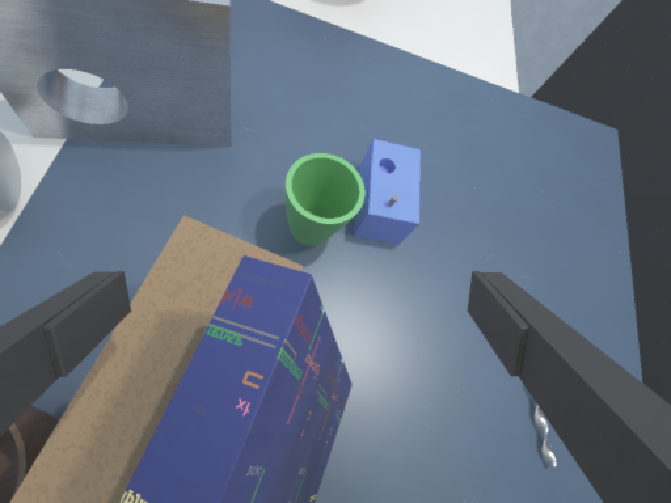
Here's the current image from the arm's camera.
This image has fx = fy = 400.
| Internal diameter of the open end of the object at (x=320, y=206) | 4.2 centimetres |
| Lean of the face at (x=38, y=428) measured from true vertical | 2° |
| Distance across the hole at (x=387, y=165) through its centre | 1.2 centimetres |
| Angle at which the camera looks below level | 65° |
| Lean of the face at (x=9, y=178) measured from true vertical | 0° |
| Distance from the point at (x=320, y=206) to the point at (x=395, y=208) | 5.5 centimetres |
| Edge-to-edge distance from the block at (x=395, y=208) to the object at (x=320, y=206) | 1.1 centimetres |
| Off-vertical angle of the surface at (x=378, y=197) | 90° |
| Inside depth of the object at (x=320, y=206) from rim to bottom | 5.5 centimetres |
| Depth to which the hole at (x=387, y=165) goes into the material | 1.0 centimetres |
